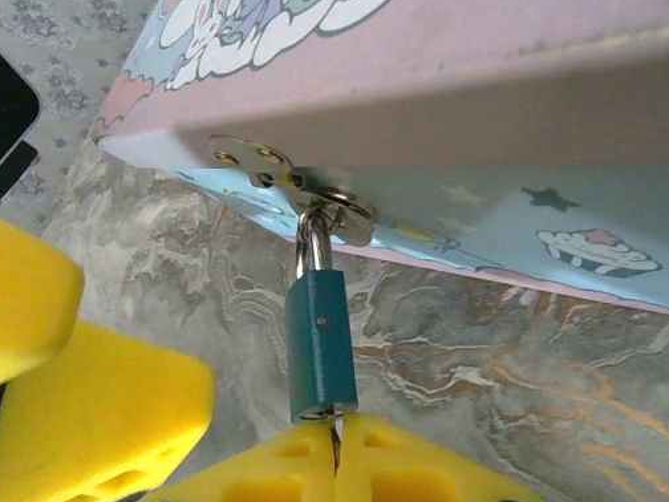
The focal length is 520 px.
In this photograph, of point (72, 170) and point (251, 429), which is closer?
point (251, 429)

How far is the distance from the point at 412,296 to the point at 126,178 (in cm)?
30.1

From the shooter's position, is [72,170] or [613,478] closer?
[613,478]

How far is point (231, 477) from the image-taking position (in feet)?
0.234

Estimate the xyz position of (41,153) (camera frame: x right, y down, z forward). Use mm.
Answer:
(-333, -111, 582)

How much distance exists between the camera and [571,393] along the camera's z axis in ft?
0.330

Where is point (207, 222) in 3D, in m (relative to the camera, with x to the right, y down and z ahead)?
(-0.061, -0.014, 0.249)

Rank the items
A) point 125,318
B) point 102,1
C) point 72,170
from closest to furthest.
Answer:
point 125,318
point 72,170
point 102,1

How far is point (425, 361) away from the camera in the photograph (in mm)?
128

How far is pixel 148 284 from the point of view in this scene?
270 millimetres

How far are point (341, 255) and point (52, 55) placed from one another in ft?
1.890

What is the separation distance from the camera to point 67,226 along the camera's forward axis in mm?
448

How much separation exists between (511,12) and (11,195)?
25.36 inches

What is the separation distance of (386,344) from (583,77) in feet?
0.348

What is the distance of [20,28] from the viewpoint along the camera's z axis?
0.566m

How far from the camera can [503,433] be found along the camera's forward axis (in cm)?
10.7

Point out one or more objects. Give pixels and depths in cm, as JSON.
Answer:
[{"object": "key", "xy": [335, 429], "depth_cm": 8.7}, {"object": "padlock", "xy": [321, 343], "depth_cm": 8.8}]

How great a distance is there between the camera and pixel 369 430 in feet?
0.278
